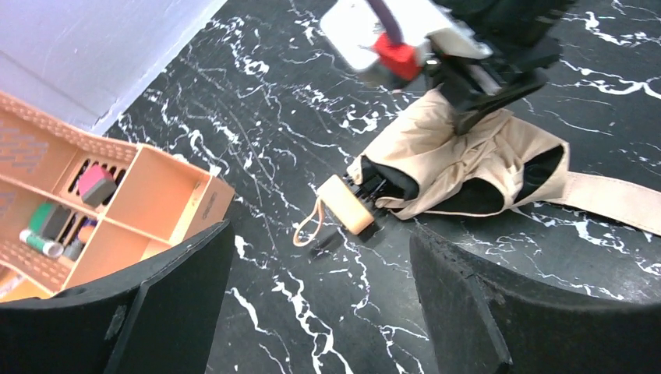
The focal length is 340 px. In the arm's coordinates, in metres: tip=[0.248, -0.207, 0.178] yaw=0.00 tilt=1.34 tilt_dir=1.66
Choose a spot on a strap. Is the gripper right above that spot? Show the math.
Strap: at (606, 196)
Spot straight below the gripper: (387, 289)
Error right in the image ≈ 0.174 m
Error up in the image ≈ 0.057 m
Image right, in the arm's axes = (cos(yaw), sin(yaw)) = (cos(0.00), sin(0.00)) = (1.000, 0.000)
Image up, in the arm's axes = (-sin(yaw), cos(yaw)) = (0.000, 1.000)
Move = error right · image right + error up · image up = 0.174 · (1.000, 0.000) + 0.057 · (0.000, 1.000) = (0.174, 0.057) m
New position = tip + move = (0.248, -0.207) + (0.174, 0.057) = (0.422, -0.150) m
Distance to move = √(0.174² + 0.057²) = 0.183 m
Lined up (within 0.02 m)? 0.183 ≥ 0.02, so no
